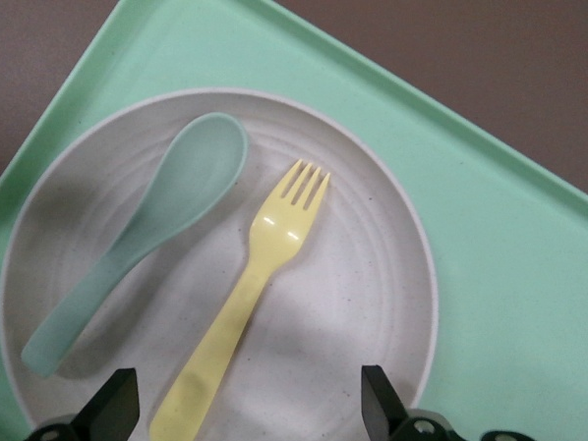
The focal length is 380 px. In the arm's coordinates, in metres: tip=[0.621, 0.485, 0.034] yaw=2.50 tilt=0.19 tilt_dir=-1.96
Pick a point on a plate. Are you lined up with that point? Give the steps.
Plate: at (350, 304)
Going straight down, the gripper lands at: (256, 359)
Gap right in the picture ≈ 0.047 m
Gap up in the picture ≈ 0.027 m
Picture right, in the arm's axes = (cos(yaw), sin(yaw)) = (cos(2.50), sin(2.50)) = (-0.801, 0.598)
Picture up, in the arm's axes = (-sin(yaw), cos(yaw)) = (-0.598, -0.801)
Move = gap right · picture right + gap up · picture up = 0.047 · (-0.801, 0.598) + 0.027 · (-0.598, -0.801) = (-0.054, 0.006) m
Goal = tip + move = (0.621, 0.485) + (-0.054, 0.006) = (0.567, 0.491) m
Distance to move = √((-0.054)² + 0.006²) = 0.054 m
Lined up (within 0.02 m)? 0.054 ≥ 0.02, so no
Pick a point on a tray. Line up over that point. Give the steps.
Tray: at (505, 225)
Going straight down, the gripper lands at: (256, 359)
Gap right in the picture ≈ 0.127 m
Gap up in the picture ≈ 0.066 m
Picture right, in the arm's axes = (cos(yaw), sin(yaw)) = (cos(2.50), sin(2.50)) = (-0.801, 0.598)
Picture up, in the arm's axes = (-sin(yaw), cos(yaw)) = (-0.598, -0.801)
Move = gap right · picture right + gap up · picture up = 0.127 · (-0.801, 0.598) + 0.066 · (-0.598, -0.801) = (-0.141, 0.023) m
Goal = tip + move = (0.621, 0.485) + (-0.141, 0.023) = (0.480, 0.508) m
Distance to move = √((-0.141)² + 0.023²) = 0.143 m
Lined up to begin with (within 0.02 m)? 0.143 ≥ 0.02, so no
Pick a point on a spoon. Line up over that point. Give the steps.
Spoon: at (202, 162)
Going straight down, the gripper lands at: (256, 359)
Gap right in the picture ≈ -0.024 m
Gap up in the picture ≈ 0.098 m
Picture right, in the arm's axes = (cos(yaw), sin(yaw)) = (cos(2.50), sin(2.50)) = (-0.801, 0.598)
Picture up, in the arm's axes = (-sin(yaw), cos(yaw)) = (-0.598, -0.801)
Move = gap right · picture right + gap up · picture up = -0.024 · (-0.801, 0.598) + 0.098 · (-0.598, -0.801) = (-0.039, -0.093) m
Goal = tip + move = (0.621, 0.485) + (-0.039, -0.093) = (0.582, 0.392) m
Distance to move = √((-0.039)² + (-0.093)²) = 0.101 m
Lined up to begin with (within 0.02 m)? 0.101 ≥ 0.02, so no
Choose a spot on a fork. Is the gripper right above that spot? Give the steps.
Fork: at (283, 221)
Going straight down, the gripper lands at: (256, 359)
Gap right in the picture ≈ 0.014 m
Gap up in the picture ≈ 0.068 m
Picture right, in the arm's axes = (cos(yaw), sin(yaw)) = (cos(2.50), sin(2.50)) = (-0.801, 0.598)
Picture up, in the arm's axes = (-sin(yaw), cos(yaw)) = (-0.598, -0.801)
Move = gap right · picture right + gap up · picture up = 0.014 · (-0.801, 0.598) + 0.068 · (-0.598, -0.801) = (-0.052, -0.046) m
Goal = tip + move = (0.621, 0.485) + (-0.052, -0.046) = (0.569, 0.439) m
Distance to move = √((-0.052)² + (-0.046)²) = 0.069 m
Lined up (within 0.02 m)? 0.069 ≥ 0.02, so no
